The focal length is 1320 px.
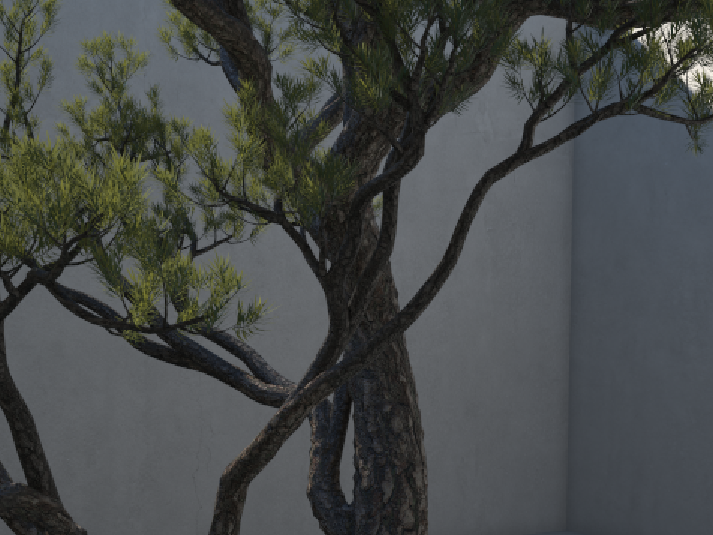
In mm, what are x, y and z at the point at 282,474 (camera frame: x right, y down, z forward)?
(-321, 895, 5710)

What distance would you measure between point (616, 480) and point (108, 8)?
3.17 m

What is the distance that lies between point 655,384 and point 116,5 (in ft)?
9.59

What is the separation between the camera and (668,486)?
6.04m

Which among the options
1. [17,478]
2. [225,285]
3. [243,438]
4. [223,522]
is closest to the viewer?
[225,285]

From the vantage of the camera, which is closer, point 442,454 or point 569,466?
point 442,454

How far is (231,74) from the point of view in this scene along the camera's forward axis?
2.78 metres

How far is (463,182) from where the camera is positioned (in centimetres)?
629

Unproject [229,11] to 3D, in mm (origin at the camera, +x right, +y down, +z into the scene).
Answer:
(-204, -415, 2222)

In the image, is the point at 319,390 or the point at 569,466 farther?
the point at 569,466

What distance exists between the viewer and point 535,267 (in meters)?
6.53

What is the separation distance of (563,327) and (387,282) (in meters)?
4.22

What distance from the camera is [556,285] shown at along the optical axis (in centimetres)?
660

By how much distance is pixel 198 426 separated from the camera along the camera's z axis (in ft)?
18.0

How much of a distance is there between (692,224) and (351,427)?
5.93 feet

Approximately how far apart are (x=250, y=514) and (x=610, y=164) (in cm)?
244

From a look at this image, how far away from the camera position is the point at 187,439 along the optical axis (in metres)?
5.47

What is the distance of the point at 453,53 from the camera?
180cm

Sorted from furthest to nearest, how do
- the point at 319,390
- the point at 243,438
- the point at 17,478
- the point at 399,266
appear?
the point at 399,266 → the point at 243,438 → the point at 17,478 → the point at 319,390

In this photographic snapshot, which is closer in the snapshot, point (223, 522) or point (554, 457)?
point (223, 522)

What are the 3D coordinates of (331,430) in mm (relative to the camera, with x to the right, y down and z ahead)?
(-48, 315, 2548)

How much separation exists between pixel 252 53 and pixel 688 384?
13.9ft

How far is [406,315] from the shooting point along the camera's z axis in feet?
6.28
